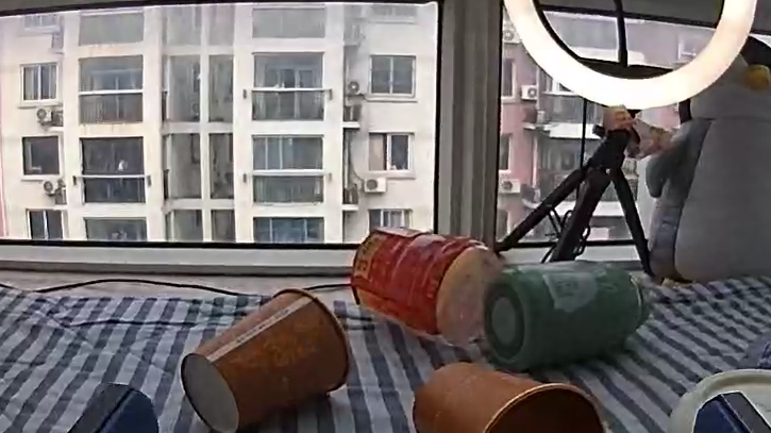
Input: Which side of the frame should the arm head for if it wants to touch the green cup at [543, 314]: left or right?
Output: Right.
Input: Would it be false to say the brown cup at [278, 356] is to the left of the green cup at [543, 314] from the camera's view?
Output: No.
